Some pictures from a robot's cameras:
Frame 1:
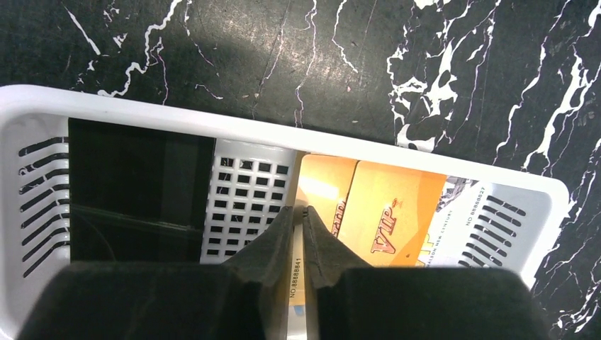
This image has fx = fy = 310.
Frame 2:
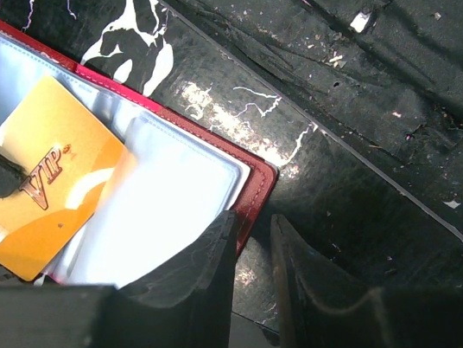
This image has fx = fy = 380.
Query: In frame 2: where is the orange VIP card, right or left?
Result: left
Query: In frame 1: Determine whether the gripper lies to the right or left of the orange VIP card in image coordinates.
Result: left
